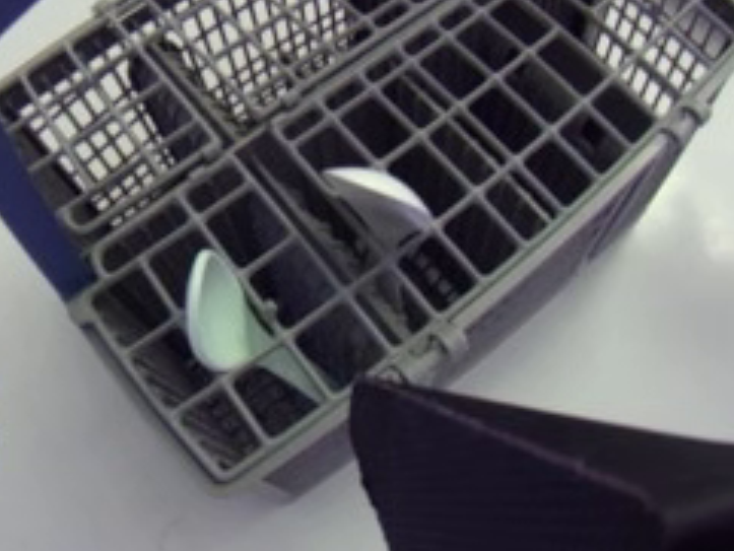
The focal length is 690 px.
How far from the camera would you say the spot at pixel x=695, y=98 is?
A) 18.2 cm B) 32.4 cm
A
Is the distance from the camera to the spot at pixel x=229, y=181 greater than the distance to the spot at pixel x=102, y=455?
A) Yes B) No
B
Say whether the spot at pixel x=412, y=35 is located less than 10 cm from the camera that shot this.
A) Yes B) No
B
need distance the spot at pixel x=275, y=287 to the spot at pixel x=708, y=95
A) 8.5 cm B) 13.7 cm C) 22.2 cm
B
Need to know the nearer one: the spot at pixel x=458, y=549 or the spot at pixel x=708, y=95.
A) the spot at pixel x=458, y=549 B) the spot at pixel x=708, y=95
A
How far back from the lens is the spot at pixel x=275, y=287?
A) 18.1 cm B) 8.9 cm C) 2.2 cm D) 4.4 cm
A
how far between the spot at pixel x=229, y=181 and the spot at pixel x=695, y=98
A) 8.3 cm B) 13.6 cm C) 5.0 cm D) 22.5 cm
B
